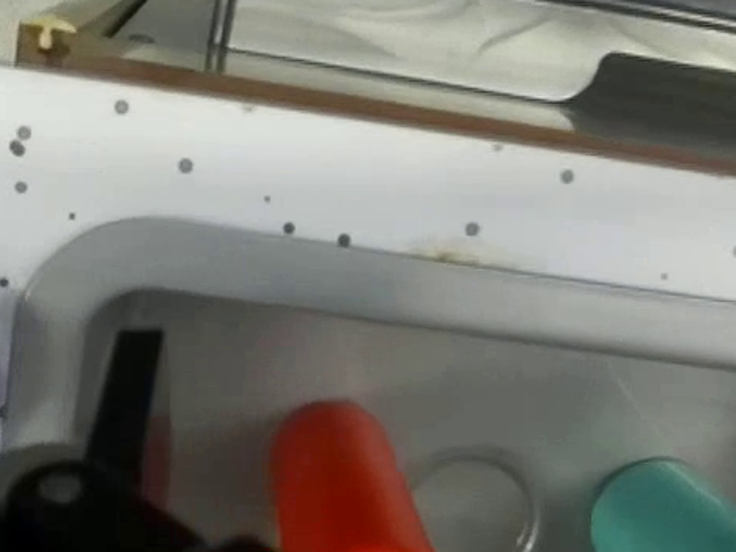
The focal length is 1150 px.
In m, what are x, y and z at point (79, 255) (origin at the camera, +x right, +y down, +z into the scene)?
(-0.059, -0.004, 0.233)

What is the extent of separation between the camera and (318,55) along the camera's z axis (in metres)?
0.327

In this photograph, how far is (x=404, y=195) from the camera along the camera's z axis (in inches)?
9.41

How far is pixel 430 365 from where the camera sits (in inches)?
12.51

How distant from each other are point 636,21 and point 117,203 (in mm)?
202

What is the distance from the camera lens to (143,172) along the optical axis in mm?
232

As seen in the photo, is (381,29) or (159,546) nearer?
(159,546)

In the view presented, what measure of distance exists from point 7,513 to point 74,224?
12.9 centimetres

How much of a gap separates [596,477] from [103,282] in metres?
0.164

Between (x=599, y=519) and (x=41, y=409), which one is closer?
(x=41, y=409)

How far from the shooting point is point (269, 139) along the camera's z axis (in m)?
0.233

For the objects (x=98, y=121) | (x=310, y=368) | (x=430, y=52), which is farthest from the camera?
(x=430, y=52)

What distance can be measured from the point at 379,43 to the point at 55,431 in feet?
0.512

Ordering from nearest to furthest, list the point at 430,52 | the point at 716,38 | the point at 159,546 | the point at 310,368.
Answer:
1. the point at 159,546
2. the point at 310,368
3. the point at 430,52
4. the point at 716,38

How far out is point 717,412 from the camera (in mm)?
332

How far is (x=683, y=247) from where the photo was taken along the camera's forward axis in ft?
0.814

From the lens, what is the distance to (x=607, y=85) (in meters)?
0.363

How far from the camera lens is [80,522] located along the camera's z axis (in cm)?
10.5

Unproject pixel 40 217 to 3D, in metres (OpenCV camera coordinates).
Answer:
(-0.067, -0.012, 0.232)

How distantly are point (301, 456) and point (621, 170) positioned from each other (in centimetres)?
10.8

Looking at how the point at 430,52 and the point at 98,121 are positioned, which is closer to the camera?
the point at 98,121

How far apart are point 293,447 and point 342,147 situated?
0.096 meters

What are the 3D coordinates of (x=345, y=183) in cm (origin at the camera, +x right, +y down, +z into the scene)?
(-0.5, -1.9, 23.7)
